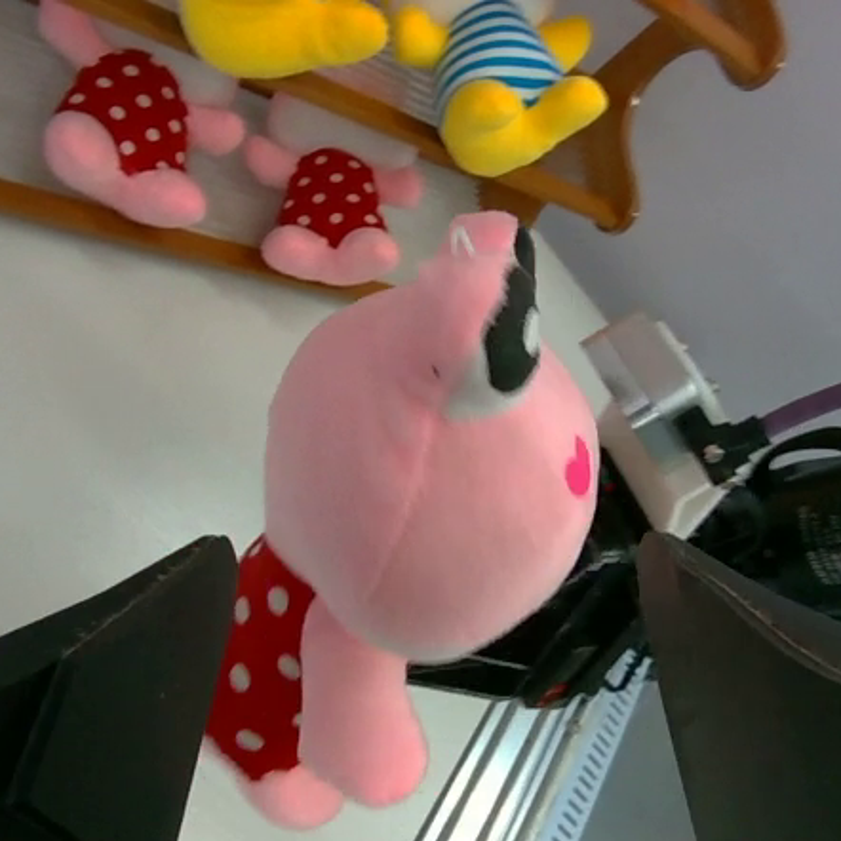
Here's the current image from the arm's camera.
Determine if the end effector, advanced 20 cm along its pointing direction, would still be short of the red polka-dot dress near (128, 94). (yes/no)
Yes

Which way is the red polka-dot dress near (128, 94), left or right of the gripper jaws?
left

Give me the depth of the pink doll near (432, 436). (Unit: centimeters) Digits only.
16

